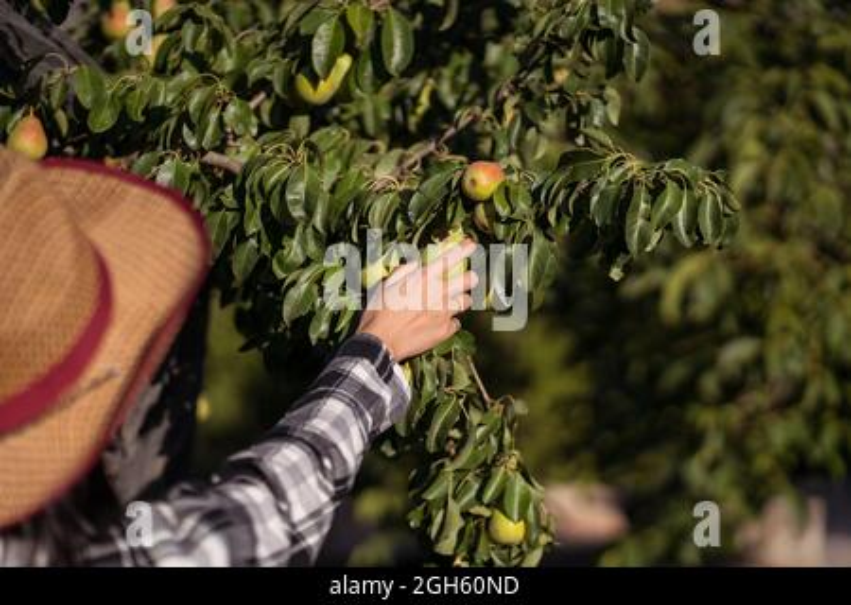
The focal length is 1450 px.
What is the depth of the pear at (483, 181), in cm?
232.8
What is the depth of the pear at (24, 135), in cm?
260.5
